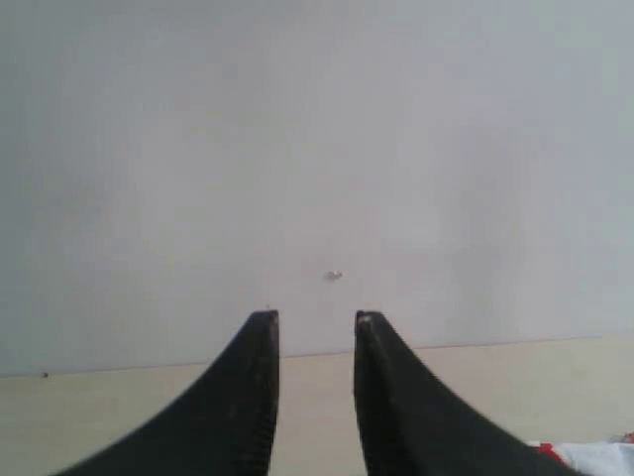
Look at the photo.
Q1. What's the distance from my viewpoint to the spot at (77,132)?
A) 58cm B) 26cm C) 126cm
A1. A)

Q2. Where along the depth axis is the shirt at (594,459), counting from the camera?
A) 24cm B) 182cm C) 47cm D) 92cm
A2. C)

Q3. Which one is deeper in the image, the spot at (303,459) or the spot at (51,370)?
A) the spot at (51,370) B) the spot at (303,459)
A3. A)

Q4. The spot at (447,167) is less than 40cm from camera, true?
A) No B) Yes
A4. A)

